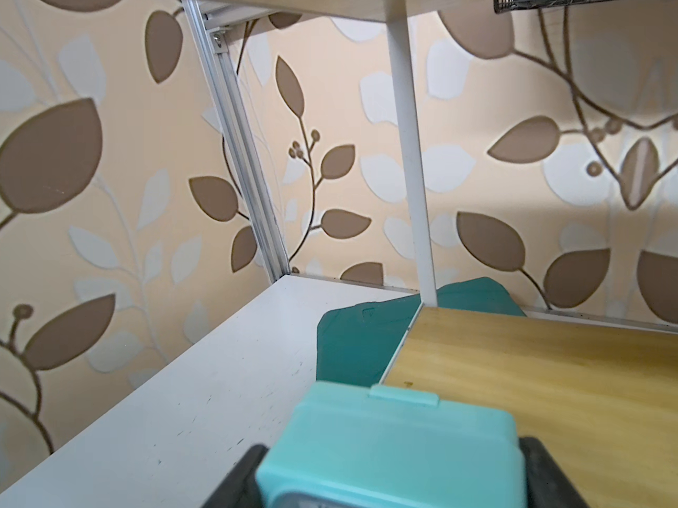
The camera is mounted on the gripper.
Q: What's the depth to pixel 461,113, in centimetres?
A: ~44.2 cm
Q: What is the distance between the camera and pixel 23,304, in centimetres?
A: ~46.7 cm
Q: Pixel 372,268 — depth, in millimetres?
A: ~634 mm
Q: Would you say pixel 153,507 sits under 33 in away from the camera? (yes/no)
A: yes
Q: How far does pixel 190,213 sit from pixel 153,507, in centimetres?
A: ~39.4 cm
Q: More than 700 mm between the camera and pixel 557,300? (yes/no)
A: no
